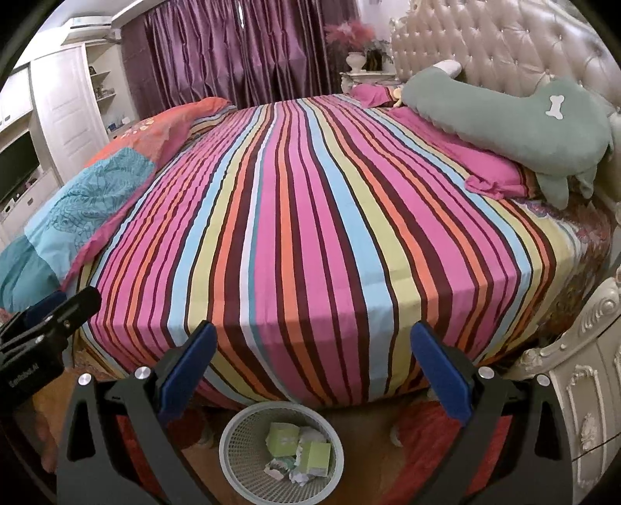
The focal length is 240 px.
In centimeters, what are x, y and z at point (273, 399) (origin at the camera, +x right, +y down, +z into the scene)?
(-8.2, 28.7, 40.6)

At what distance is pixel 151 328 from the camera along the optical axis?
0.281 metres

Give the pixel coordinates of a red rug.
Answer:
[427,446]

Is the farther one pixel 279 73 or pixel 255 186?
pixel 279 73

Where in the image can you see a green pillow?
[505, 115]

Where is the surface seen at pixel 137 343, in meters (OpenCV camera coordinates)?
(-0.288, 0.144, 0.288)

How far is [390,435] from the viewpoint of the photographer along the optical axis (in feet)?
1.659

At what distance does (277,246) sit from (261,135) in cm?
61.0

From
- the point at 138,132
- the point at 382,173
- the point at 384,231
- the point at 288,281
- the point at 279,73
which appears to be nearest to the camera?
the point at 288,281

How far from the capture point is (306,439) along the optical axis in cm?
45.0

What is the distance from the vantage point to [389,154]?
538mm

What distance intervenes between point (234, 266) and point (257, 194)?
194 millimetres

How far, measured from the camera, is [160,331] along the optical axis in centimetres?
28.0

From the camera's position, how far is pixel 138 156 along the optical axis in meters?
0.615

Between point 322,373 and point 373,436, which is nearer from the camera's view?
point 322,373

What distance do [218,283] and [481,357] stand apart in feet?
1.772

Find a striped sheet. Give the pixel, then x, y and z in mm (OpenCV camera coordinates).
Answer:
[310,202], at (-7, -93, 414)

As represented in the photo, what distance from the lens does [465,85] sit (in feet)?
1.660

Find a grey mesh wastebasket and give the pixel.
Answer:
[232, 462]

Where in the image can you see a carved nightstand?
(583, 368)

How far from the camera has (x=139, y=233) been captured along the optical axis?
43.7cm

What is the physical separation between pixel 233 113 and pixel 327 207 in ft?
4.655
